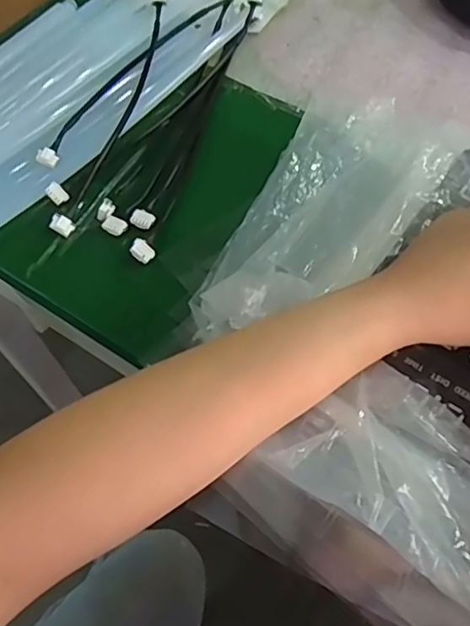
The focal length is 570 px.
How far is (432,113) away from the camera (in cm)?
40.9

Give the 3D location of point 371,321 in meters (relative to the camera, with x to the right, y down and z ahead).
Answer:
(0.069, 0.004, 0.287)

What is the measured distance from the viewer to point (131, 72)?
0.461m

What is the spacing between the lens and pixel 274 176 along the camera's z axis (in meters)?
0.399

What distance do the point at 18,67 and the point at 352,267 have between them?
313 mm

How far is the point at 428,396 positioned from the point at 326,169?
177 millimetres

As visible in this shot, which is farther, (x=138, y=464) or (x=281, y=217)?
(x=281, y=217)

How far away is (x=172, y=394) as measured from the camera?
0.281m

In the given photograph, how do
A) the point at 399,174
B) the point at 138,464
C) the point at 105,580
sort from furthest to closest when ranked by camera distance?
the point at 105,580
the point at 399,174
the point at 138,464

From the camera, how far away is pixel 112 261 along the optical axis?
1.238 ft

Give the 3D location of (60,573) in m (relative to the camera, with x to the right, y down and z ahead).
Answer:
(-0.085, 0.127, 0.286)

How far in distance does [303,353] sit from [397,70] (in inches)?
10.63

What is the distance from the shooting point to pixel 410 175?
373 millimetres

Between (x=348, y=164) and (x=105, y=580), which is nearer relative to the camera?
(x=348, y=164)

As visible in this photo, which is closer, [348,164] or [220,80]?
[348,164]

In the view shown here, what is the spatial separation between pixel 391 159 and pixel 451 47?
142mm

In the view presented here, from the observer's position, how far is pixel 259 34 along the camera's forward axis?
0.478m

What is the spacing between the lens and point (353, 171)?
15.50 inches

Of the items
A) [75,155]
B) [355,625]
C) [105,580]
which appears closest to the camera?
[75,155]

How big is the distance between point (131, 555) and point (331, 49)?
21.77 inches

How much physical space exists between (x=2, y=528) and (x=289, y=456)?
13.8 centimetres

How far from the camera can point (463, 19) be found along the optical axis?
48.9 cm

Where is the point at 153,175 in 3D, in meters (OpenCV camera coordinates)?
(-0.059, -0.099, 0.412)
